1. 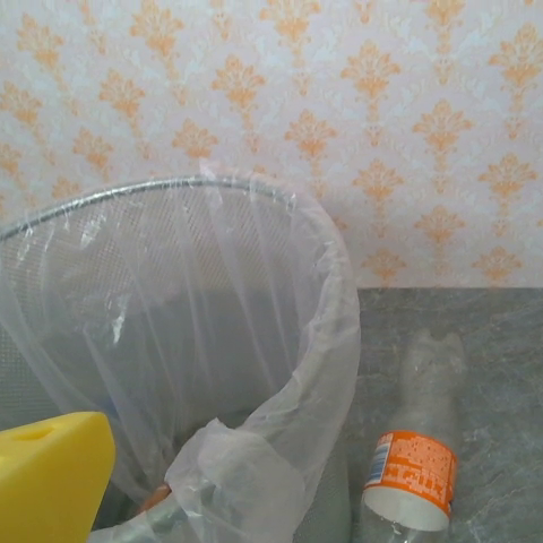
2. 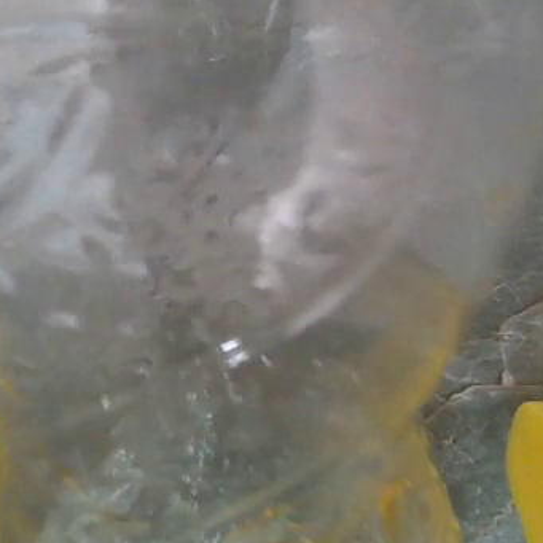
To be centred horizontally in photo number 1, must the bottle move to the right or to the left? Left.
